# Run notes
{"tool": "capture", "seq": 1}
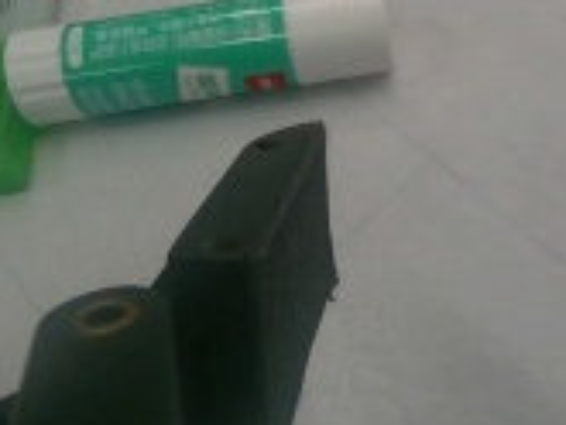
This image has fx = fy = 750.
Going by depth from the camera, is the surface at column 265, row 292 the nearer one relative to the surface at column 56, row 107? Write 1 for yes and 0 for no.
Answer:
1
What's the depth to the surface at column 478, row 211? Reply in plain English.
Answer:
0.177 meters or so.
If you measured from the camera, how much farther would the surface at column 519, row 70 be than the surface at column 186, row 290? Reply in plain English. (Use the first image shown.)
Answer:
The surface at column 519, row 70 is 0.120 meters farther back.
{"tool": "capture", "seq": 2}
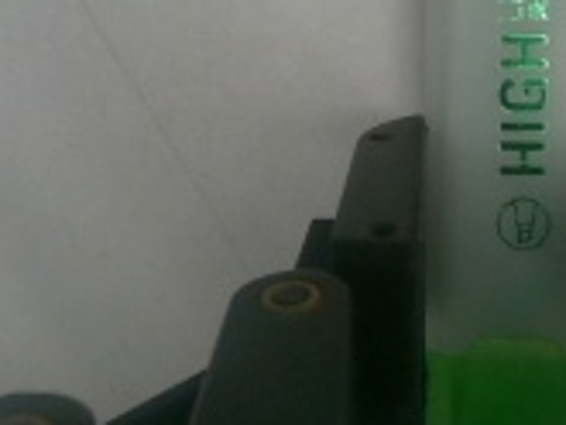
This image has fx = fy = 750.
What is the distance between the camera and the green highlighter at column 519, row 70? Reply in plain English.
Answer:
0.079 meters, roughly.
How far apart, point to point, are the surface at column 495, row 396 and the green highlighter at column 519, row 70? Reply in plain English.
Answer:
I'd say 0.036 meters.
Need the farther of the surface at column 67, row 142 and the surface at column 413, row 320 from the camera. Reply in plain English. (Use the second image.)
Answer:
The surface at column 67, row 142 is farther.
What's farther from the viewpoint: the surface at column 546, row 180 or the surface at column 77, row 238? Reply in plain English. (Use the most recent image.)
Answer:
The surface at column 77, row 238 is more distant.
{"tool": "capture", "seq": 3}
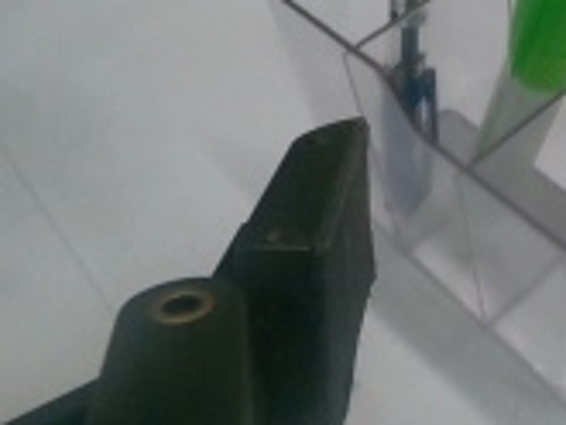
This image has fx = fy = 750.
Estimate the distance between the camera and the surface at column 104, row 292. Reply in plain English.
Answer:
Approximately 0.293 meters.
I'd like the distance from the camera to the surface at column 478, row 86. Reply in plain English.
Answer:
Roughly 0.233 meters from the viewpoint.
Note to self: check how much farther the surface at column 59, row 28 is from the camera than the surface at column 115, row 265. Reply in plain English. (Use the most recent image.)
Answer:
Looks like 0.105 meters.
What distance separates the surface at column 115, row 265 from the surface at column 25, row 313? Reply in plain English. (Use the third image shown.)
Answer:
About 0.034 meters apart.
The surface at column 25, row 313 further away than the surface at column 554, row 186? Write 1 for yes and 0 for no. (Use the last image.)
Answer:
1
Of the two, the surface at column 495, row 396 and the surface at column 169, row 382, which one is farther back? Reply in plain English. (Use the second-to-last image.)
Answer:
The surface at column 169, row 382, by depth.
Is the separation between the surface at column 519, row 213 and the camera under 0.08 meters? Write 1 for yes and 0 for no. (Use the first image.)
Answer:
0
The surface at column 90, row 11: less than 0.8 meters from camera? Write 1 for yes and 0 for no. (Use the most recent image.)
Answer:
1
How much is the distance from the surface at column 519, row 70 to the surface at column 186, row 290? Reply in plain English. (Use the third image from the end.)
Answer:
My estimate is 0.148 meters.
